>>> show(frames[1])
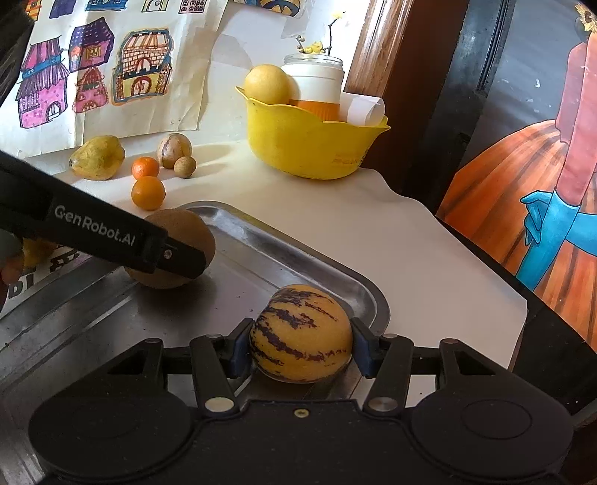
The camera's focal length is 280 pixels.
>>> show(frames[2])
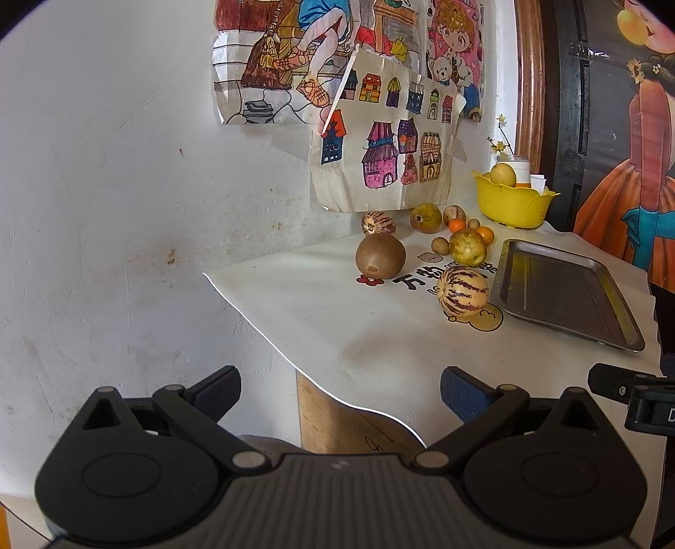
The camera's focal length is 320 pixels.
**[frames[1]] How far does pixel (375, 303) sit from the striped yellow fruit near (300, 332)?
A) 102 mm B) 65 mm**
A) 102 mm

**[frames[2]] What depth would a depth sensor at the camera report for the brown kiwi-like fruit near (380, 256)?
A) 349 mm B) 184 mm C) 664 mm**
A) 349 mm

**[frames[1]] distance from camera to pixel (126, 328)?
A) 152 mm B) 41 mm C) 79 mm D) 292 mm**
A) 152 mm

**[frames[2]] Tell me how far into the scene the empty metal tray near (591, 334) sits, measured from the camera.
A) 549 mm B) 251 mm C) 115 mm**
B) 251 mm

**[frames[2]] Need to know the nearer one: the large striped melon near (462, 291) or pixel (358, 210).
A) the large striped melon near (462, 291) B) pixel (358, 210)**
A) the large striped melon near (462, 291)

